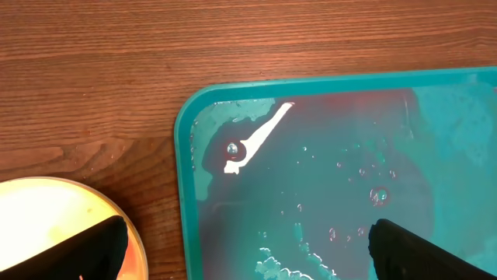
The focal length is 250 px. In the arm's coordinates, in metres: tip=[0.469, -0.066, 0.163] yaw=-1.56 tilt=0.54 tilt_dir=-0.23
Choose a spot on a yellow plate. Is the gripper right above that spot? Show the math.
Yellow plate: at (47, 218)
Going straight down, the gripper lands at: (225, 184)
Gap right in the image ≈ -0.160 m
Gap up in the image ≈ -0.029 m
Image right, in the arm's axes = (cos(yaw), sin(yaw)) = (cos(-1.56), sin(-1.56)) = (0.011, -1.000)
Image up, in the arm's axes = (-sin(yaw), cos(yaw)) = (1.000, 0.011)
Move = gap right * image right + gap up * image up = -0.160 * (0.011, -1.000) + (-0.029) * (1.000, 0.011) = (-0.031, 0.160) m
Target = tip + move = (0.469, -0.066) + (-0.031, 0.160) = (0.438, 0.094) m
Length of the move = sqrt((-0.031)^2 + 0.160^2) = 0.163 m
Lined up (within 0.02 m)? 0.163 >= 0.02, so no
